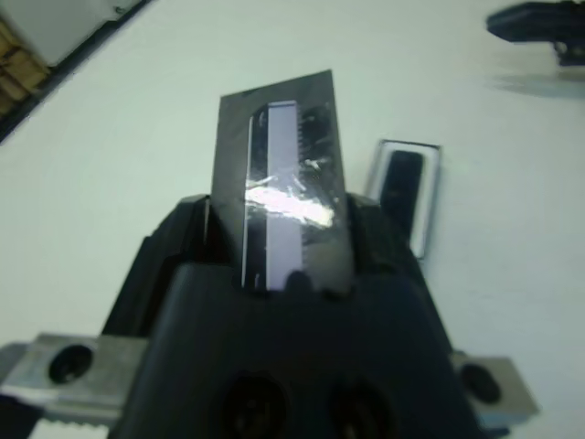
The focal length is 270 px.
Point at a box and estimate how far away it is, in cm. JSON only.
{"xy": [279, 203], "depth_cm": 9.7}
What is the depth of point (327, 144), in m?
0.101
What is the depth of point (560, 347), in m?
0.165
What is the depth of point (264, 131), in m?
0.110
